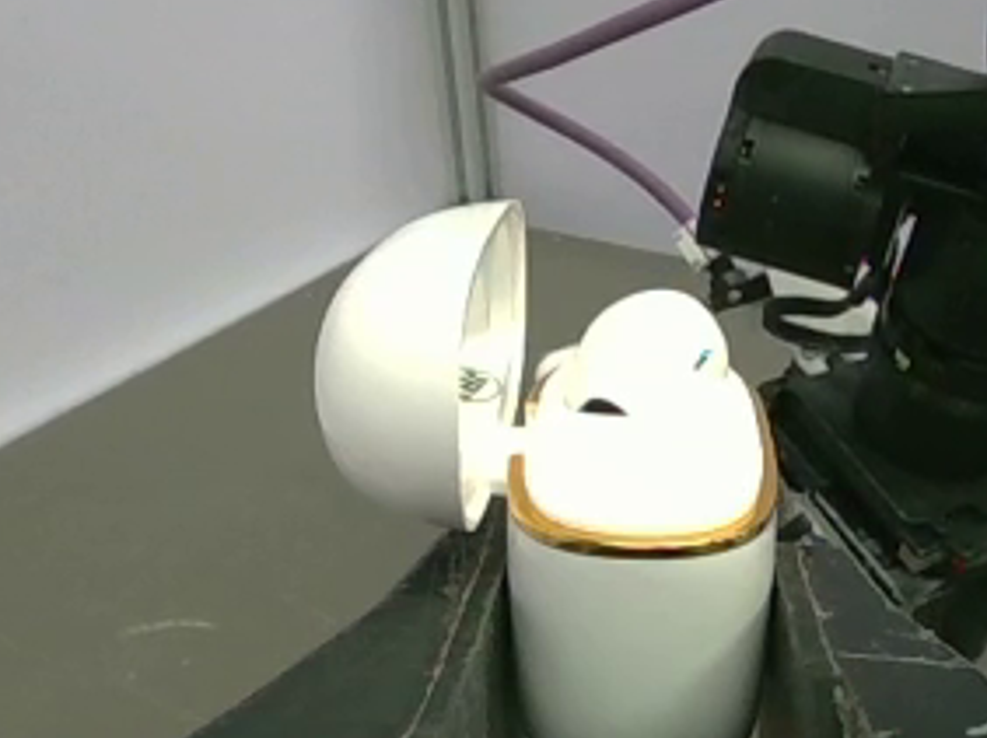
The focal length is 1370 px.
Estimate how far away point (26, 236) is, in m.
0.746
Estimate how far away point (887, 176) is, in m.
0.405
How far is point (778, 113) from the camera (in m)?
0.408
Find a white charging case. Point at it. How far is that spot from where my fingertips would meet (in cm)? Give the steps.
Where the fingertips would meet: pixel (642, 528), depth ≈ 14.9 cm
White charging case: pixel (642, 508), depth ≈ 10.7 cm
Ahead = object depth - fingertip depth = 10.7 - 14.9 = -4.2 cm
Right of the fingertips ≈ 0.0 cm
Down from the fingertips ≈ -0.7 cm
Total distance = sqrt(ahead^2 + right^2 + down^2) = sqrt((-4.2)^2 + 0.0^2 + (-0.7)^2) = 4.3 cm
